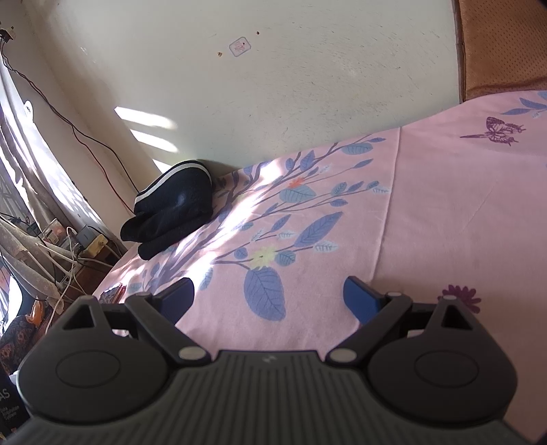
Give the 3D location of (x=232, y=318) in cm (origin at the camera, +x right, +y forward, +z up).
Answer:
(-2.8, 19.5, -7.9)

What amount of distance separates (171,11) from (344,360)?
50.5 cm

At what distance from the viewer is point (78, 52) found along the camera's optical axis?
0.426 meters

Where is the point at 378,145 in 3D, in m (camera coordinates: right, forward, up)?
(0.143, 0.300, 0.096)

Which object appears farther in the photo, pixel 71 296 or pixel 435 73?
pixel 71 296

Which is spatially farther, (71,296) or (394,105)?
(71,296)

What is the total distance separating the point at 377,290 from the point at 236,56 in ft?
1.244

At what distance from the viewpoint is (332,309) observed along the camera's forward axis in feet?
0.499

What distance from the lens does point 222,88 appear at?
0.395 meters

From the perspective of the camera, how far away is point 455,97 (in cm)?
24.8

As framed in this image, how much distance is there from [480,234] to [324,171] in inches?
9.10

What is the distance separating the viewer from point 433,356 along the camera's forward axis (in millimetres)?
49

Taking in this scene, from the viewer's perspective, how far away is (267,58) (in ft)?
1.080

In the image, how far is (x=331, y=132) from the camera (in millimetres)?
375

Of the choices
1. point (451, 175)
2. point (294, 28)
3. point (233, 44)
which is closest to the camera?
point (451, 175)

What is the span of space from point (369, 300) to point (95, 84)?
73.9 centimetres

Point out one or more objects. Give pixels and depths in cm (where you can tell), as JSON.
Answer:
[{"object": "sheet", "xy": [427, 212], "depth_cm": 16.6}, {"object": "brown headboard", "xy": [503, 45]}]

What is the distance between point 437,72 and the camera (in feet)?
0.787
